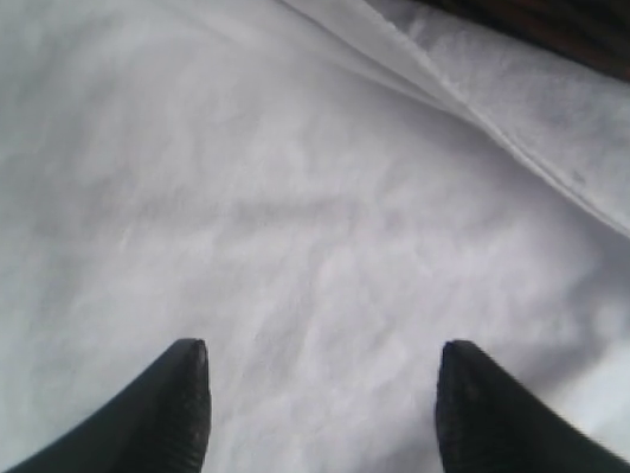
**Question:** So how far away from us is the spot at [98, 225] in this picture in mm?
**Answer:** 183 mm

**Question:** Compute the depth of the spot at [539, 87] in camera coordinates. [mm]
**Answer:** 189 mm

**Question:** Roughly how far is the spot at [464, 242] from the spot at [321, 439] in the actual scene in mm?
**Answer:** 80 mm

